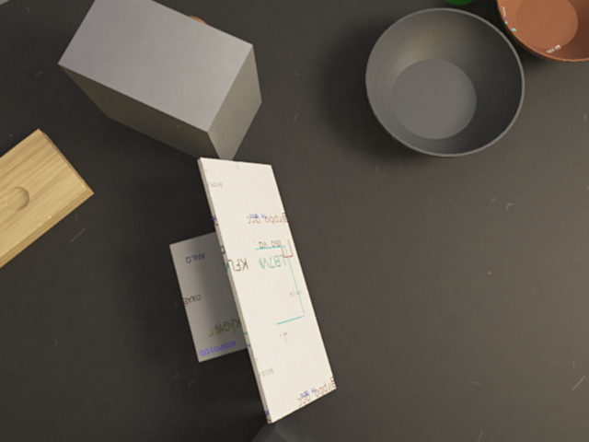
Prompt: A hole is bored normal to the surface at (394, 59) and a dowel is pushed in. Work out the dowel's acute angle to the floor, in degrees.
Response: 46°

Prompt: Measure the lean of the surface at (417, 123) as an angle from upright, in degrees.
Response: 90°

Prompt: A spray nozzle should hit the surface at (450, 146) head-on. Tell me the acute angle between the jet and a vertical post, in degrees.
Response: 46°

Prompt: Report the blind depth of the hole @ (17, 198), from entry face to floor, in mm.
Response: 4 mm

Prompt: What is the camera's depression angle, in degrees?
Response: 80°

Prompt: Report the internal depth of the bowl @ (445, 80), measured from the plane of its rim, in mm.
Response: 32 mm

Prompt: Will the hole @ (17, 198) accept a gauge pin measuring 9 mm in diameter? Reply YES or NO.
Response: YES

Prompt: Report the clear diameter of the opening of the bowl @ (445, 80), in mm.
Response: 109 mm

